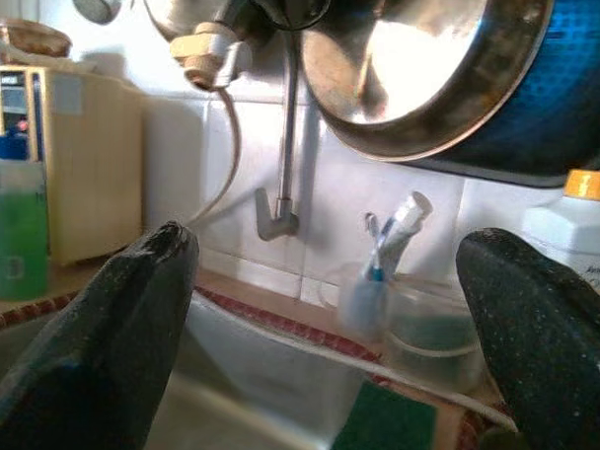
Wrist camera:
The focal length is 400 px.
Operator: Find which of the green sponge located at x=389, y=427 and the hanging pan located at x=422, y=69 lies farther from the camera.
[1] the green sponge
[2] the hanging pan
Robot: 2
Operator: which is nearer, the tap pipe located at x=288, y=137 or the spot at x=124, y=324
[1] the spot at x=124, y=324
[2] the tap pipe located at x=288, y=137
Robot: 1
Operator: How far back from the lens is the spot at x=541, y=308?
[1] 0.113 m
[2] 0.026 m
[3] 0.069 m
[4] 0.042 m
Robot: 3
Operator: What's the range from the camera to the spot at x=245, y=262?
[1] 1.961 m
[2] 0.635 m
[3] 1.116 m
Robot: 2
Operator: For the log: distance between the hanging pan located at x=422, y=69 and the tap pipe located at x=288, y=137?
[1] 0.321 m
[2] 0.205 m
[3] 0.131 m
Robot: 2
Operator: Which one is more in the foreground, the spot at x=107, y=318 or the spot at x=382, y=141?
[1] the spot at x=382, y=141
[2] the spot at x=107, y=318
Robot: 2
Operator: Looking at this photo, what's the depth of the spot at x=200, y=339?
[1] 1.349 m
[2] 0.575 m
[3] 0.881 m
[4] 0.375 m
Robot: 2
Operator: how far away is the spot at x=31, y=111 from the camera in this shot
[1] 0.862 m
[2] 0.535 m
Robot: 2
